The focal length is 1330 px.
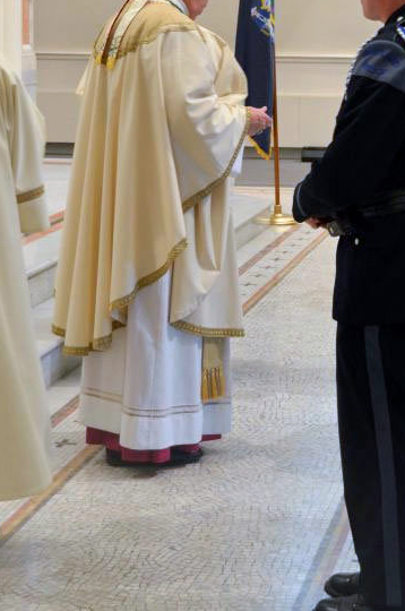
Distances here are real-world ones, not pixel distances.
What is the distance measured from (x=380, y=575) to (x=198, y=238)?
1578 mm

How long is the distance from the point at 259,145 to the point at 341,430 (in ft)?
16.9

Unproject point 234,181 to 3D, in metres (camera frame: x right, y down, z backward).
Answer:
(0.26, -0.99, -10.67)

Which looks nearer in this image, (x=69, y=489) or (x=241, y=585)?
(x=241, y=585)

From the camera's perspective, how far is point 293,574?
349cm

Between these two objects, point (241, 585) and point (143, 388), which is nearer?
point (241, 585)

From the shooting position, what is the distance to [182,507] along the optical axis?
399cm

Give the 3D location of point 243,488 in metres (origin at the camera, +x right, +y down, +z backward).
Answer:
(0.13, 0.55, -4.13)

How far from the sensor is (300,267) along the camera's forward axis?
762 centimetres

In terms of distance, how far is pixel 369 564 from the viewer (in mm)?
3032

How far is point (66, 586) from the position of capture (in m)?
3.45

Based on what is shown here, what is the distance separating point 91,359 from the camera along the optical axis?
4.34 metres

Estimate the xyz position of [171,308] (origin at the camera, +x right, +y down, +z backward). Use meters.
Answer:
(-0.10, 0.01, -4.24)

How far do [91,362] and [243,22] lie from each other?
4.42 metres

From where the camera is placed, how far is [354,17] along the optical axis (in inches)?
473

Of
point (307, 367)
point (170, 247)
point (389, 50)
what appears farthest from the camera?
point (307, 367)

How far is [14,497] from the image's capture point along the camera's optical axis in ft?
11.2

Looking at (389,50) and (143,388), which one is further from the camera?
(143,388)

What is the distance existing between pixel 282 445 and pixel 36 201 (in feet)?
4.62

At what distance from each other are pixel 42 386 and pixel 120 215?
2.72 ft

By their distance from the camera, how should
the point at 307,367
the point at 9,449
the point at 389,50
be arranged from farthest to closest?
1. the point at 307,367
2. the point at 9,449
3. the point at 389,50

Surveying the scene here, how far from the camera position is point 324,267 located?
25.0 feet

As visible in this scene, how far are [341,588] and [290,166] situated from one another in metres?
8.61
